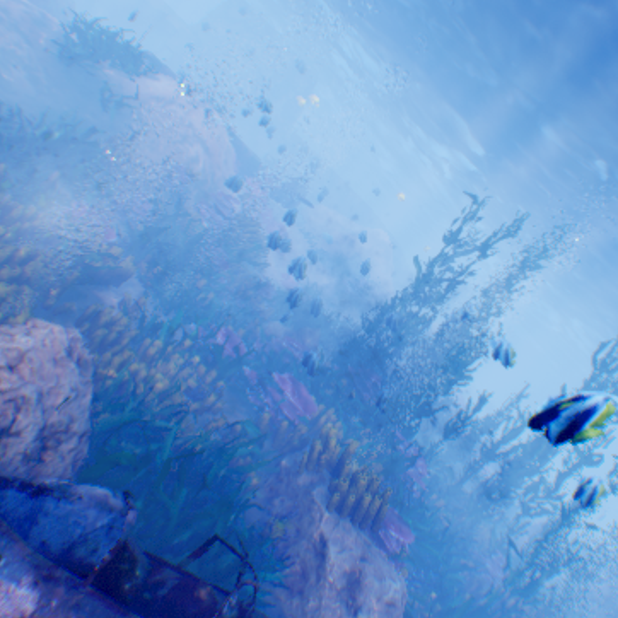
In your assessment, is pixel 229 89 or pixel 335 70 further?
pixel 335 70

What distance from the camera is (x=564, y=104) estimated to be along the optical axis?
1749 cm

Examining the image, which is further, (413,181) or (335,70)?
(413,181)

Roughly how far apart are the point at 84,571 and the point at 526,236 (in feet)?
121

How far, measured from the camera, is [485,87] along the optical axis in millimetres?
21878

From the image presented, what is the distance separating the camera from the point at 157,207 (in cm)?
1536

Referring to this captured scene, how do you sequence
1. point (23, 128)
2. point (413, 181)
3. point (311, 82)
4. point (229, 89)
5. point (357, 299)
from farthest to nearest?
point (413, 181) > point (311, 82) > point (229, 89) > point (357, 299) > point (23, 128)

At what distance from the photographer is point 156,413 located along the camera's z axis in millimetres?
8666

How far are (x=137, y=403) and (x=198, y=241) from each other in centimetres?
861

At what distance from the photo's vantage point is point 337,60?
41.3 metres

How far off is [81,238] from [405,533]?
24.1 feet

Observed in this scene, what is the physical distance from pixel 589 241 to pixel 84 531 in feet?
92.1

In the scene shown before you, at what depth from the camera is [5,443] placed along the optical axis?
5103 millimetres

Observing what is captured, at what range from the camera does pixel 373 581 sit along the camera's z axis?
8263 millimetres

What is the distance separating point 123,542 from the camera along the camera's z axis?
3643 millimetres

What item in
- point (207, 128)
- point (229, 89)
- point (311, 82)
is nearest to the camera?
point (207, 128)

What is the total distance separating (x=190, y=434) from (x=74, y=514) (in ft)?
16.5

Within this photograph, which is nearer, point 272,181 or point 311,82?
point 272,181

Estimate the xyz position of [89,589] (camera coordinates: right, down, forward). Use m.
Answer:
(-1.22, 1.58, 3.58)

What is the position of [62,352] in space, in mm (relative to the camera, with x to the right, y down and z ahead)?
(-2331, 366, 5749)

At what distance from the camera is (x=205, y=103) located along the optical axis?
19.0 m

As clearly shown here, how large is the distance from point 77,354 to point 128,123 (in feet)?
40.4

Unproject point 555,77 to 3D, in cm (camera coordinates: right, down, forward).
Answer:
(824, -775, 1654)
